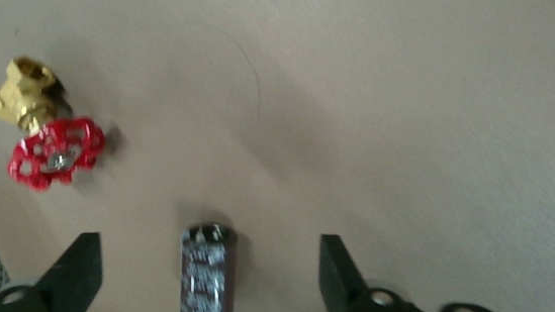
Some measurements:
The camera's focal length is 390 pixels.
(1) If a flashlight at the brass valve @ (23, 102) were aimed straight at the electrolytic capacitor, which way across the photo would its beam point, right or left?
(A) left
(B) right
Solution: B
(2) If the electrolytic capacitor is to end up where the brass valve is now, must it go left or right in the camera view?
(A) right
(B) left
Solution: B
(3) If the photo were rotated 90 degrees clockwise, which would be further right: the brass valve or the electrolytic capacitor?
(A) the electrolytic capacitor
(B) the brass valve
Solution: B
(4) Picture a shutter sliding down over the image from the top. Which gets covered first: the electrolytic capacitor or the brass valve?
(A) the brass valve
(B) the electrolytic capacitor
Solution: A
